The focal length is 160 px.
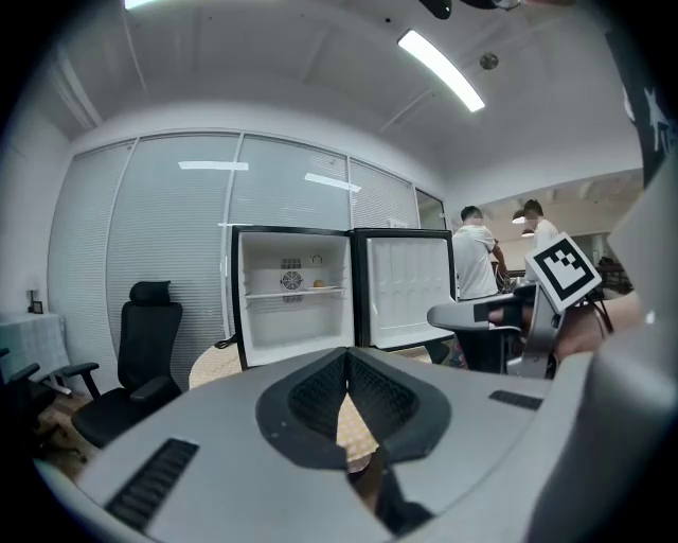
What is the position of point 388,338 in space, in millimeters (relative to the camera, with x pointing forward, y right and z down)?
(526, 167, 240)

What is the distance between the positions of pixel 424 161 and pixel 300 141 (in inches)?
83.79

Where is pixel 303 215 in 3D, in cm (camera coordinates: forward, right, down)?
(131.3, -32.0, -47.2)

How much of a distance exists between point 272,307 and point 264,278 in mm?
128

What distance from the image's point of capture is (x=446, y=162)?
2338 mm

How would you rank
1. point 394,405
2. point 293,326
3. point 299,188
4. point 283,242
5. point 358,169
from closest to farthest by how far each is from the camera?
1. point 394,405
2. point 283,242
3. point 293,326
4. point 299,188
5. point 358,169

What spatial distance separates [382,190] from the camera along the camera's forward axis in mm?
1769

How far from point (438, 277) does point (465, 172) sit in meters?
2.887

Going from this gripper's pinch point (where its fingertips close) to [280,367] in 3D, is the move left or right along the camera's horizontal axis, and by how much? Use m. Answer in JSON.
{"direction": "left", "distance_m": 0.042}

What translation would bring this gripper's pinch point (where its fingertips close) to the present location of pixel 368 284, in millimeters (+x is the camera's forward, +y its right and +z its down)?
(435, 86, -5)

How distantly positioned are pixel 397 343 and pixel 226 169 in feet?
5.357

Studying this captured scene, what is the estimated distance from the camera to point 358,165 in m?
1.616

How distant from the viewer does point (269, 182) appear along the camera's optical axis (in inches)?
46.38

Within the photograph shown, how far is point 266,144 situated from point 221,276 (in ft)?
3.949

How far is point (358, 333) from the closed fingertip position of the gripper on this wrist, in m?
0.481

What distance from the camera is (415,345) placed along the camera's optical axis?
1.684 feet

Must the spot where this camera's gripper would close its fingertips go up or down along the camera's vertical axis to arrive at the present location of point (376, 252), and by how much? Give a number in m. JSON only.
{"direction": "up", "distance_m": 0.117}

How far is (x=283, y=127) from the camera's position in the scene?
1.212 meters

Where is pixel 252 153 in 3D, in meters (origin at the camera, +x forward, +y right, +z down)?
(1.101, -0.763, -1.020)

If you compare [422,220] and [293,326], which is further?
[422,220]

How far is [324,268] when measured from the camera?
76.2 centimetres

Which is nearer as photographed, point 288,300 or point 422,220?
point 288,300

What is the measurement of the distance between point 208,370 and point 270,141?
172.5cm

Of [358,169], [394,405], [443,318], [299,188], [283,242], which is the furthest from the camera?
[358,169]

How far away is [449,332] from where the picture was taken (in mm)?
525

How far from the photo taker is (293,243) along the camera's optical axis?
0.599 m

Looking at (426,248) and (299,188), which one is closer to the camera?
(426,248)
